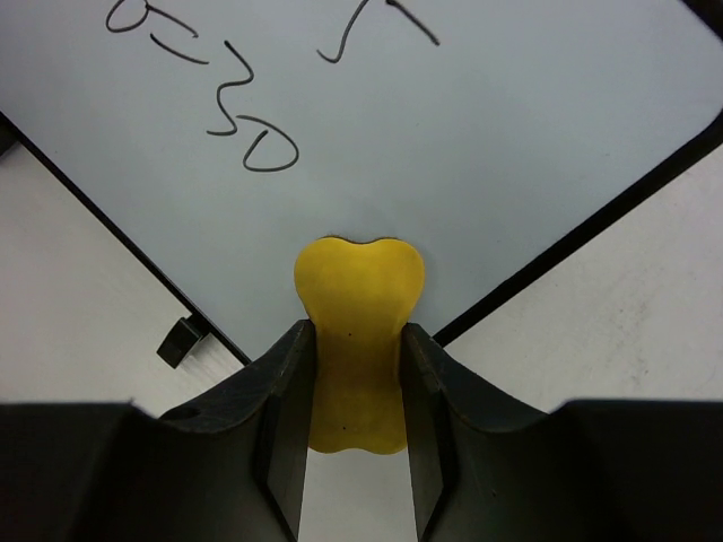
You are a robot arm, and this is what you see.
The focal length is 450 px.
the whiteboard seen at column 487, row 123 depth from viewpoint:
13.2 centimeters
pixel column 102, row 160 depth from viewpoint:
20.1 centimeters
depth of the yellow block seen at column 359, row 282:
13.0 centimeters
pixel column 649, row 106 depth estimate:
11.4 centimeters
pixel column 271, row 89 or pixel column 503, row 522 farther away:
pixel column 271, row 89
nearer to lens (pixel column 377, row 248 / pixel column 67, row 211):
pixel column 377, row 248
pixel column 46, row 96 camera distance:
19.6 centimeters
